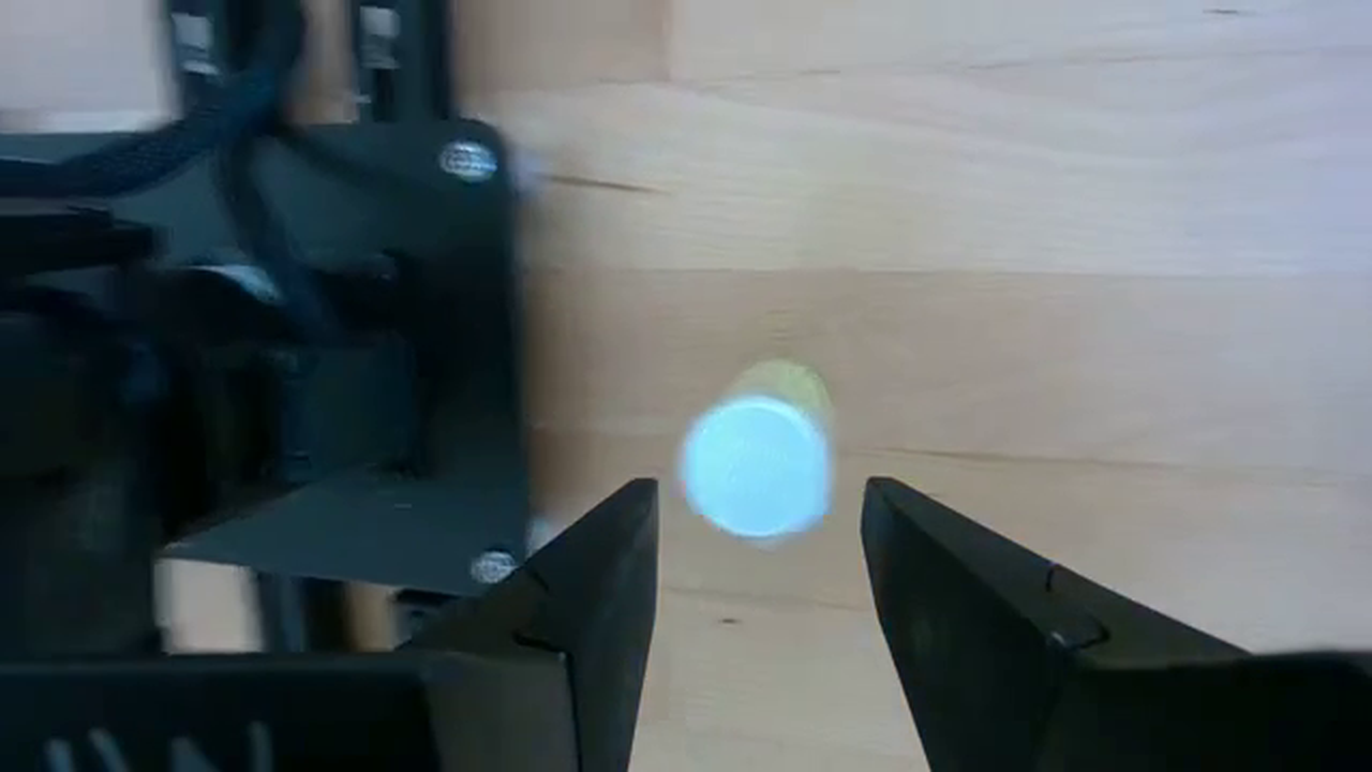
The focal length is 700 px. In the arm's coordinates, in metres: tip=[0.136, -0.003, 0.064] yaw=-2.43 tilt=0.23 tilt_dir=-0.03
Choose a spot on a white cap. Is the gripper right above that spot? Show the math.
White cap: pixel (755, 449)
Spot straight below the gripper: (766, 474)
Error right in the picture ≈ -0.002 m
Error up in the picture ≈ 0.005 m
Picture right, in the arm's axes = (cos(yaw), sin(yaw)) = (cos(-2.43), sin(-2.43)) = (-0.757, -0.653)
Picture up, in the arm's axes = (-sin(yaw), cos(yaw)) = (0.653, -0.757)
Move = error right · picture right + error up · picture up = -0.002 · (-0.757, -0.653) + 0.005 · (0.653, -0.757) = (0.005, -0.002) m
Goal = tip + move = (0.136, -0.003) + (0.005, -0.002) = (0.141, -0.005) m
Distance to move = √(0.005² + (-0.002)²) = 0.005 m
Lined up (within 0.02 m)? 0.005 < 0.02, so yes
